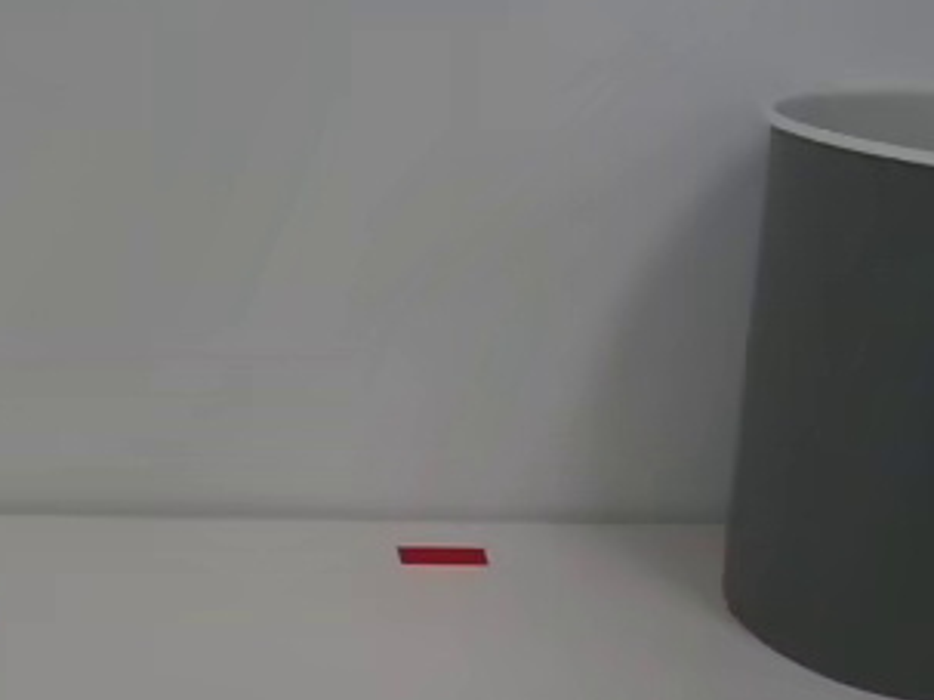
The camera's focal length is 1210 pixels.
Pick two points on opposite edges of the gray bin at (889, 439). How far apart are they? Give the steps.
Real size ~ 28.5 cm
Opposite edges: (883, 94), (883, 692)
Size in pixels = 692 - 94 = 598 px
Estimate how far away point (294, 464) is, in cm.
65.2
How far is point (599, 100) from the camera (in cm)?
57.5
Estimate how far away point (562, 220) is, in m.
0.601
